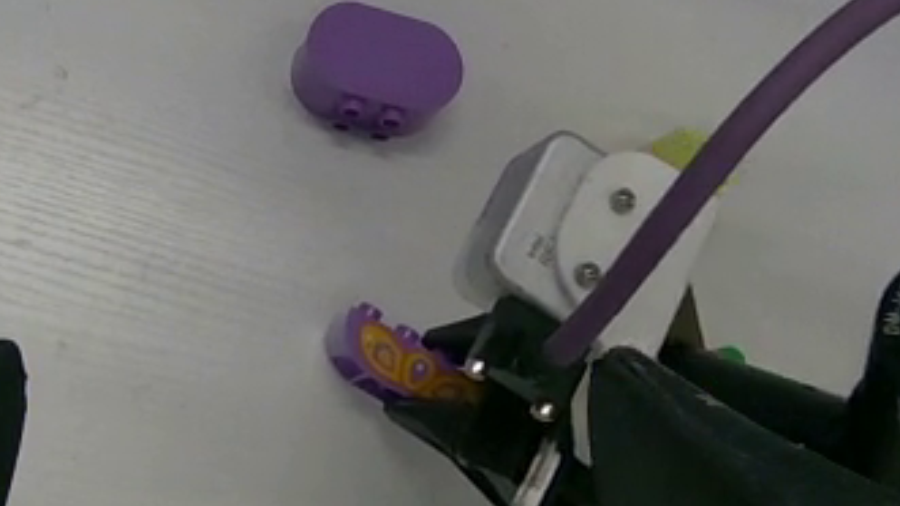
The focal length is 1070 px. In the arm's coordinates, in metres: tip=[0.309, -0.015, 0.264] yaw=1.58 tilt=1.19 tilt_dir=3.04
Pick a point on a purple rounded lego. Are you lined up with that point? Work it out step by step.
Purple rounded lego: at (376, 72)
Spot straight below the gripper: (136, 484)
Offset right in the picture ≈ 0.078 m
Offset up in the picture ≈ 0.153 m
Picture right, in the arm's axes = (cos(yaw), sin(yaw)) = (cos(1.58), sin(1.58)) = (-0.009, 1.000)
Picture up, in the arm's axes = (-sin(yaw), cos(yaw)) = (-1.000, -0.009)
Move = offset right · picture right + offset up · picture up = 0.078 · (-0.009, 1.000) + 0.153 · (-1.000, -0.009) = (-0.154, 0.077) m
Target = tip + move = (0.309, -0.015) + (-0.154, 0.077) = (0.155, 0.062) m
Length of the move = √((-0.154)² + 0.077²) = 0.172 m
Lined up (within 0.02 m)? 0.172 ≥ 0.02, so no
